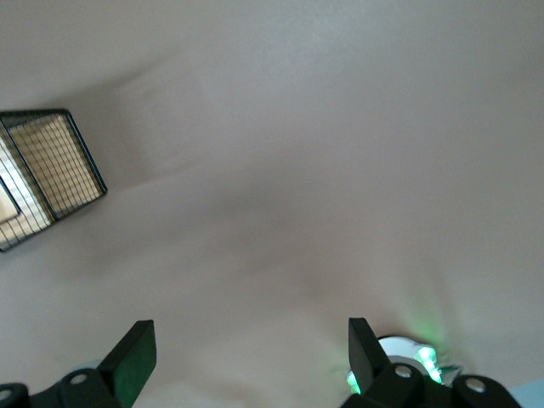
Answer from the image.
* **the spot at pixel column 226, row 19 camera distance:** 50.7 cm
* **the spot at pixel column 408, row 237 range from camera:** 62.1 cm
* **the spot at pixel column 272, row 379 distance from viewpoint:** 74.1 cm
* **the spot at pixel column 97, row 97 range from camera:** 54.8 cm
* **the spot at pixel column 91, row 254 distance to camera:** 64.6 cm
* **the spot at pixel column 394, row 257 depth (from camera):** 63.5 cm
* **spatial distance the spot at pixel column 91, row 254 to the spot at pixel column 272, row 379:** 47.5 cm
* **depth to the spot at pixel column 87, row 187:** 55.7 cm
